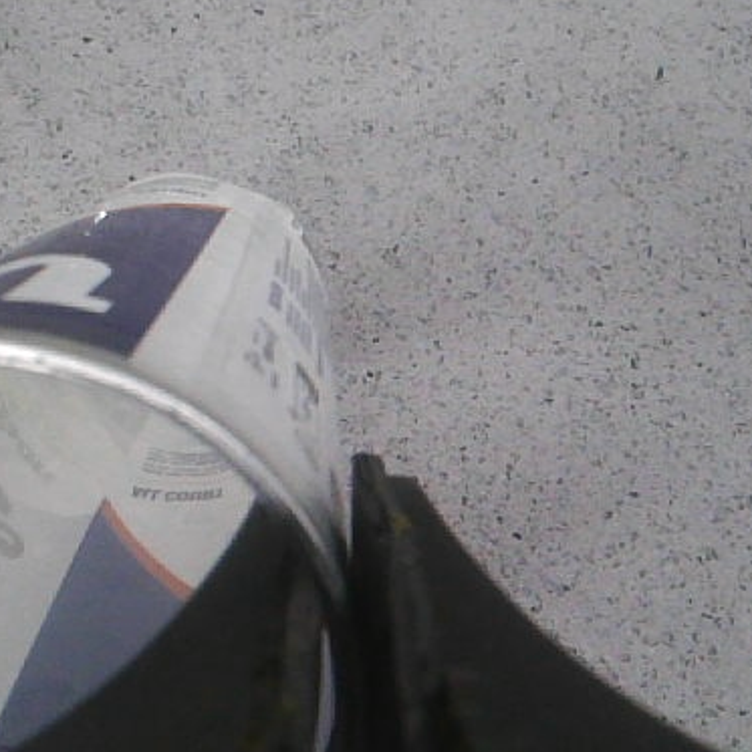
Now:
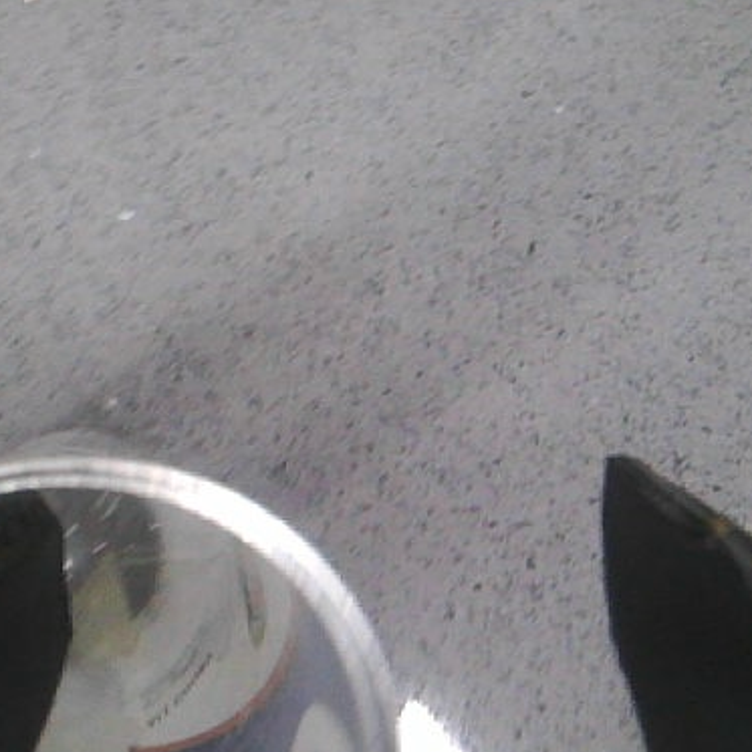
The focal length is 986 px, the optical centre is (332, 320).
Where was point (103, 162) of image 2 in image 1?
out of view
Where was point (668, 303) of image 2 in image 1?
out of view
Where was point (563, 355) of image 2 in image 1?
[682, 175]
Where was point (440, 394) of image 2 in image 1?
[553, 199]
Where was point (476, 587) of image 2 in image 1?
[574, 380]
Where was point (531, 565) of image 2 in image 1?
[631, 366]
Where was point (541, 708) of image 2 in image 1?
[630, 498]
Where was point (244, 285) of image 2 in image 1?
[367, 82]
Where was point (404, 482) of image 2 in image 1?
[509, 277]
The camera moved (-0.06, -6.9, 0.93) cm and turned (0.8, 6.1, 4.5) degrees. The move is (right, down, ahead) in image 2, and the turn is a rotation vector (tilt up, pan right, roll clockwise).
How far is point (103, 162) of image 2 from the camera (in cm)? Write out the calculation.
Match in image 1: out of view, so can't triangulate
Depth: about 36.2 cm
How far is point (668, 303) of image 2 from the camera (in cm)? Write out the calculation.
Match in image 1: out of view, so can't triangulate
Depth: about 37.8 cm
